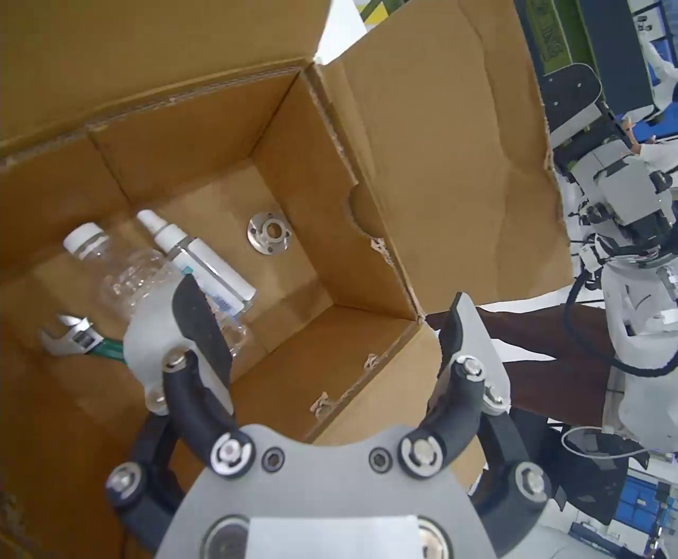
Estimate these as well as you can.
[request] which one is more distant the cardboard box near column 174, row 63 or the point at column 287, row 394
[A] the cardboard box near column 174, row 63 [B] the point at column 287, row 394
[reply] B
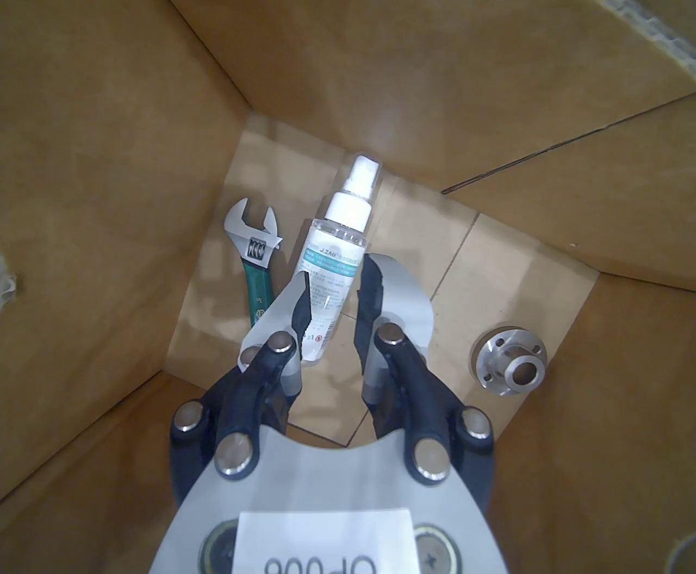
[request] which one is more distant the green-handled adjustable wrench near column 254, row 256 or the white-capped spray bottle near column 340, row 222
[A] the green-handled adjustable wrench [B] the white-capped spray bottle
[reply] A
